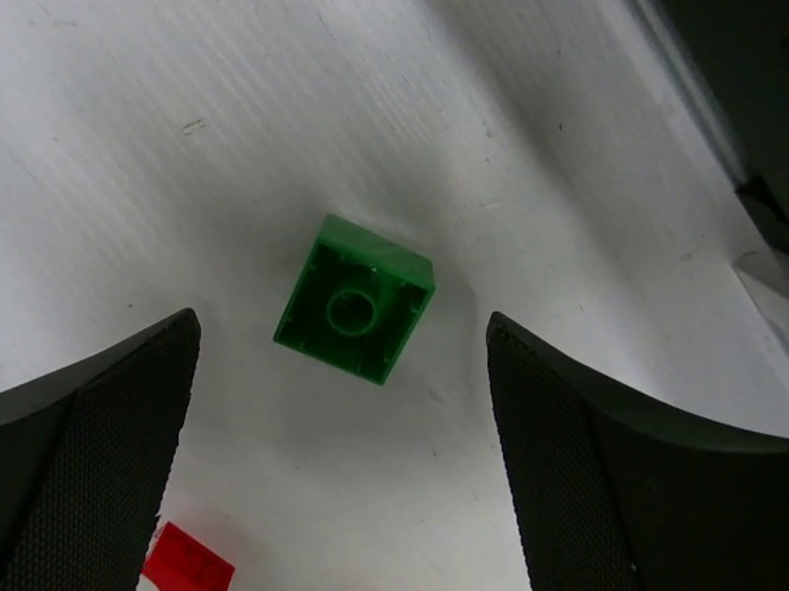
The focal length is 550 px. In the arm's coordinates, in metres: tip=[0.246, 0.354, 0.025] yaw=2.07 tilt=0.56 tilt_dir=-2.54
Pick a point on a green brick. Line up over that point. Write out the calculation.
Green brick: pixel (365, 289)
Spot straight below the gripper: (340, 324)
Error right in the image ~ 0.008 m
Error up in the image ~ 0.014 m
Image right, in the arm's axes = (cos(yaw), sin(yaw)) = (cos(2.07), sin(2.07)) = (-0.479, 0.878)
Image up, in the arm's axes = (-sin(yaw), cos(yaw)) = (-0.878, -0.479)
Move = error right * image right + error up * image up = 0.008 * (-0.479, 0.878) + 0.014 * (-0.878, -0.479) = (-0.016, 0.000) m
Target = tip + move = (0.246, 0.354) + (-0.016, 0.000) = (0.230, 0.354) m
Length of the move = sqrt((-0.016)**2 + 0.000**2) = 0.016 m
Lined up to begin with (within 0.02 m)? 0.016 < 0.02, so yes
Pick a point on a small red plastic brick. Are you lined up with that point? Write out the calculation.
Small red plastic brick: pixel (182, 563)
Spot straight below the gripper: (340, 324)
Error right in the image ~ -0.058 m
Error up in the image ~ -0.100 m
Image right, in the arm's axes = (cos(yaw), sin(yaw)) = (cos(2.07), sin(2.07)) = (-0.479, 0.878)
Image up, in the arm's axes = (-sin(yaw), cos(yaw)) = (-0.878, -0.479)
Move = error right * image right + error up * image up = -0.058 * (-0.479, 0.878) + (-0.100) * (-0.878, -0.479) = (0.116, -0.003) m
Target = tip + move = (0.246, 0.354) + (0.116, -0.003) = (0.362, 0.351) m
Length of the move = sqrt(0.116**2 + (-0.003)**2) = 0.116 m
Lined up (within 0.02 m)? 0.116 >= 0.02, so no
